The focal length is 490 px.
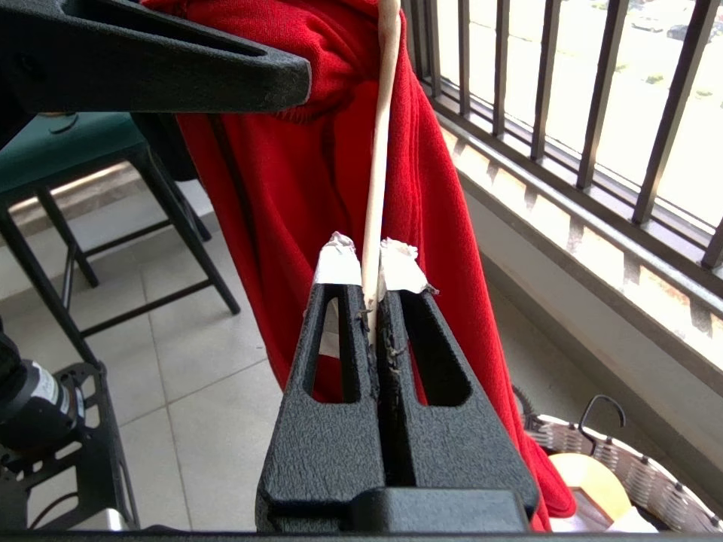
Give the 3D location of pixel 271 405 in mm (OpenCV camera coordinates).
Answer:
(-210, 311, 1122)

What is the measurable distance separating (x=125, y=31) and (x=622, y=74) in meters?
0.897

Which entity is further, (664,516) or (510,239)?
(510,239)

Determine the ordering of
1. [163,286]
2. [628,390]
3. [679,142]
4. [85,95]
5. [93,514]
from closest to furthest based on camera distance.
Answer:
[85,95] < [93,514] < [679,142] < [628,390] < [163,286]

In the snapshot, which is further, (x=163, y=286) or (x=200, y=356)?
(x=163, y=286)

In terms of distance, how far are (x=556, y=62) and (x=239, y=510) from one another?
1.053 metres

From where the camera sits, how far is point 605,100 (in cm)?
83.0

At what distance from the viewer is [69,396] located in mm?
568

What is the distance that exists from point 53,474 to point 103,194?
1.063m

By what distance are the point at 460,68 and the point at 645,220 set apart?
556mm

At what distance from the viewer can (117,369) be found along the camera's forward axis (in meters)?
1.277

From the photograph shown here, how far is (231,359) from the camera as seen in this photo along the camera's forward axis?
48.55 inches

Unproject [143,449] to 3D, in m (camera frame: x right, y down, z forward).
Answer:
(-0.504, 0.413, 1.091)

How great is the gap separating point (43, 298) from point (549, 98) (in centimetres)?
118.3

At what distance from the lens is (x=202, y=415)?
1.130 m

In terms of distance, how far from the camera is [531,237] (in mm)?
1012

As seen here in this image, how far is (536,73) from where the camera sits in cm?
101.2

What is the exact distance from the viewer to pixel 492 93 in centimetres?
116.2

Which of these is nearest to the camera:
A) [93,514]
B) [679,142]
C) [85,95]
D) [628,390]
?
[85,95]

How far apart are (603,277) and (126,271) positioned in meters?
1.378

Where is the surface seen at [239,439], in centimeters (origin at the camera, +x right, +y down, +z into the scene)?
(-27.2, 37.6, 107.1)

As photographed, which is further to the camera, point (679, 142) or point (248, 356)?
point (248, 356)

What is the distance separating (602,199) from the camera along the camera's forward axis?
3.033 ft
